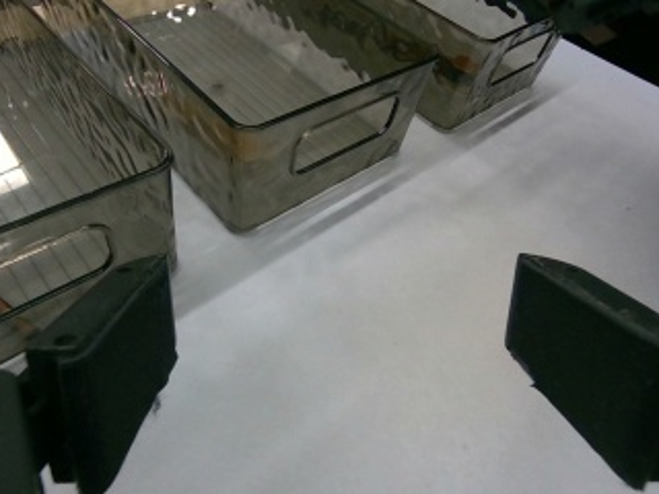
Looking through the camera, the spot at pixel x=40, y=264 is about 216 millimeters away.
The camera sees the spot at pixel x=314, y=474 at a depth of 186 millimeters.
The distance from the spot at pixel x=314, y=474 to the spot at pixel x=645, y=291 is 239 millimeters.
The straight-line distance between the spot at pixel x=40, y=264 and the spot at pixel x=495, y=412 is 236 millimeters.
From the lens, the spot at pixel x=75, y=188 is about 250 millimeters away.
The camera is separated from the spot at pixel x=631, y=103 by 447 millimeters.
